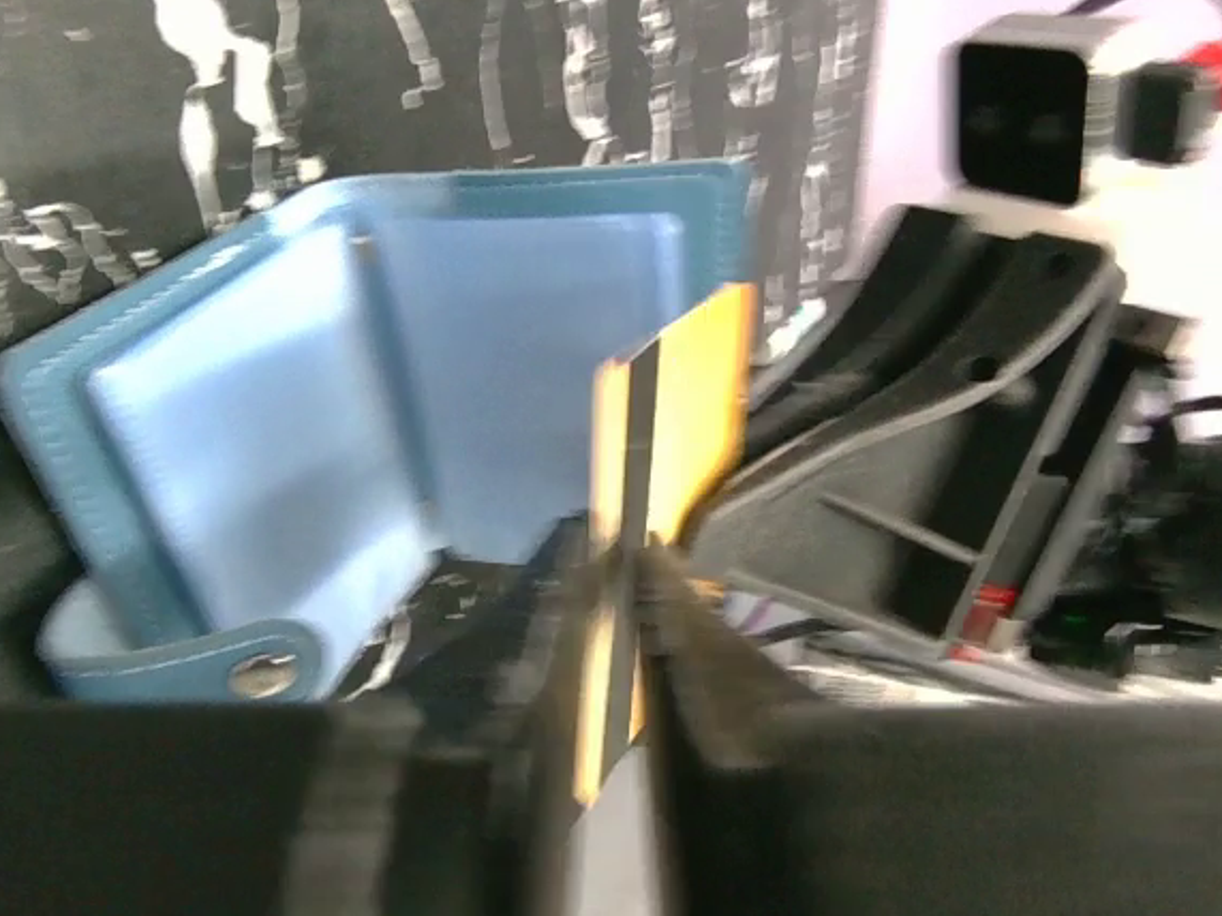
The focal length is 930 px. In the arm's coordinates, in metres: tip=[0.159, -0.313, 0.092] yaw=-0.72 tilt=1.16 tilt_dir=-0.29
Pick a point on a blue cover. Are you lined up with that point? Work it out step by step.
Blue cover: at (300, 416)
Going straight down, the gripper lands at: (273, 451)
Offset right in the image: about 0.009 m
Offset up in the image: about 0.004 m
Image right, in the arm's axes = (cos(yaw), sin(yaw)) = (cos(-0.72), sin(-0.72)) = (0.752, -0.659)
Image up, in the arm's axes = (-sin(yaw), cos(yaw)) = (0.659, 0.752)
Move = offset right * image right + offset up * image up = 0.009 * (0.752, -0.659) + 0.004 * (0.659, 0.752) = (0.009, -0.003) m
Goal = tip + move = (0.159, -0.313) + (0.009, -0.003) = (0.168, -0.316) m
Length of the move = sqrt(0.009^2 + (-0.003)^2) = 0.009 m
Lined up (within 0.02 m)? 0.009 < 0.02, so yes
